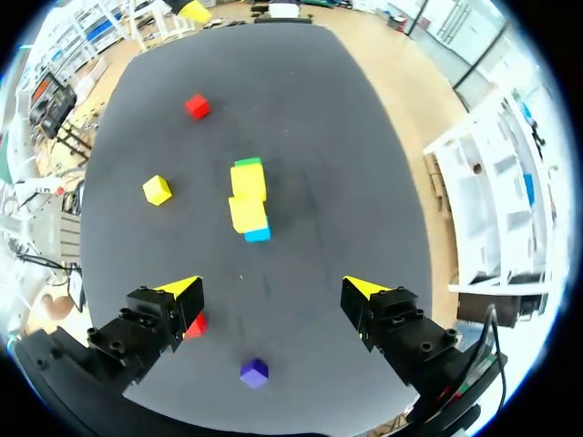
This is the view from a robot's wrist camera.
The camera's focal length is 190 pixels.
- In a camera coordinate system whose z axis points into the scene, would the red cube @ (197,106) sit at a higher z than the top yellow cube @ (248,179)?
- yes
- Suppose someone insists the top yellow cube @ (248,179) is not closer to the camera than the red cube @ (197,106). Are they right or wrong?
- wrong
